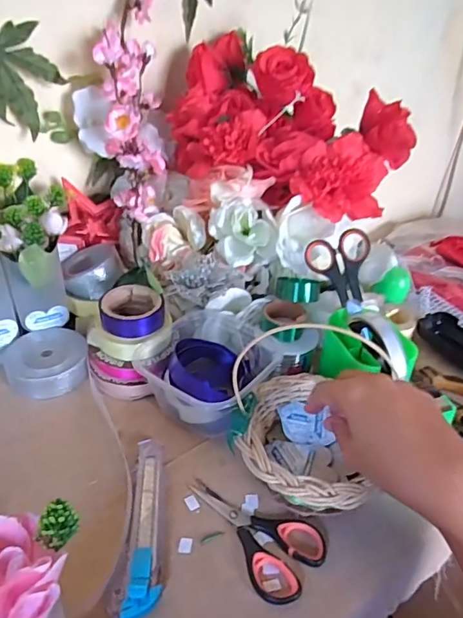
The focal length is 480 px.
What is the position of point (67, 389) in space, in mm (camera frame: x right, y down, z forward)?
(-166, 81, 490)

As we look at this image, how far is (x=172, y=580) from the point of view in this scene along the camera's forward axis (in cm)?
34.6

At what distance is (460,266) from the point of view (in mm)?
966

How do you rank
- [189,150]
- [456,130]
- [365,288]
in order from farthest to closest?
[456,130], [365,288], [189,150]

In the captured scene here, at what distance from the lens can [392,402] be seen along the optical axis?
320 millimetres

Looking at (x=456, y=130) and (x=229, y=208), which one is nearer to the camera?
(x=229, y=208)

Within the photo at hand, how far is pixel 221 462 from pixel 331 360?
0.143m

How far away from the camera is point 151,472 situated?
413 mm

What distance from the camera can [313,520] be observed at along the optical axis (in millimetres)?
382

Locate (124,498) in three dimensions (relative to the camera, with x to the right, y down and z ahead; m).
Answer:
(-0.087, 0.153, 0.391)

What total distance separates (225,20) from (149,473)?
56.7cm

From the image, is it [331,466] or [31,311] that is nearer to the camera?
[331,466]

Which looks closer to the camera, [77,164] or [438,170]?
[77,164]

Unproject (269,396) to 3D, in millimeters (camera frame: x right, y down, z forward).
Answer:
(35, 79, 435)

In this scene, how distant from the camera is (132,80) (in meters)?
0.512

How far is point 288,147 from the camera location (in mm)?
517

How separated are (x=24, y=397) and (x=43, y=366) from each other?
3.7 centimetres

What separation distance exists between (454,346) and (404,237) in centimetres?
56.7

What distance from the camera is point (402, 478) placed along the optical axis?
29.9 cm

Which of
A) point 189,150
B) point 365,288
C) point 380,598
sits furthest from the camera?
point 365,288

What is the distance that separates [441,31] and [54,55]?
0.803 m

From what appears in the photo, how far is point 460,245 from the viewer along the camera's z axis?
1.022 m

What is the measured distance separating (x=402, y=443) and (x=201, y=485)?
182 millimetres
